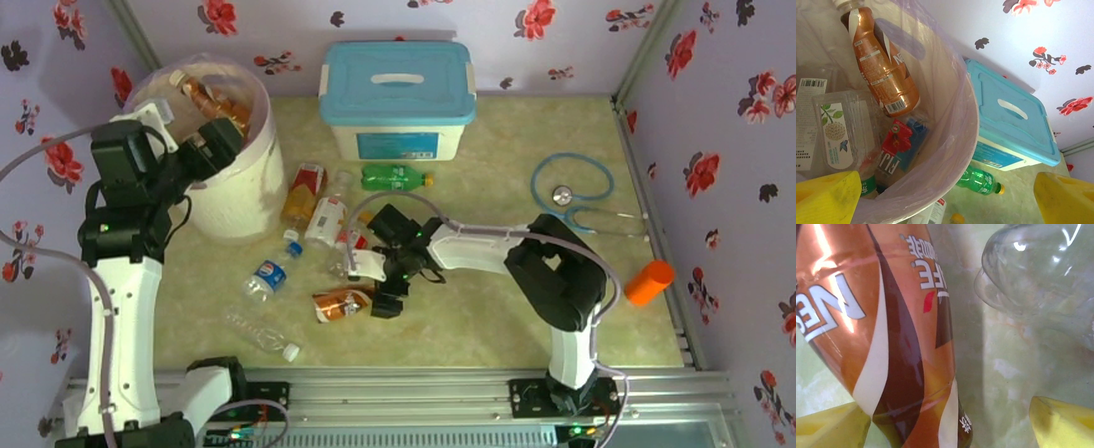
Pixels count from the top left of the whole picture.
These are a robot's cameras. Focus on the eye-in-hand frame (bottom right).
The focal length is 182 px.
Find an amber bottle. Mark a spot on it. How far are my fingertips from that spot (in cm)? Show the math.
Where the fingertips would meet: at (949, 407), depth ~ 9.3 cm
Amber bottle: at (889, 341), depth ~ 5.4 cm
Forward = object depth - fingertip depth = 5.4 - 9.3 = -3.9 cm
Right of the fingertips ~ -1.8 cm
Down from the fingertips ~ -3.5 cm
Straight-line distance = sqrt(forward**2 + right**2 + down**2) = sqrt((-3.9)**2 + (-1.8)**2 + (-3.5)**2) = 5.5 cm
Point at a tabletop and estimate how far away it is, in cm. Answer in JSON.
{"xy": [1000, 378], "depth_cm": 9.9}
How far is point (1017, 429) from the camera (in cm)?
9.7
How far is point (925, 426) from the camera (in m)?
0.062
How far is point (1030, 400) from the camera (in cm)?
9.8
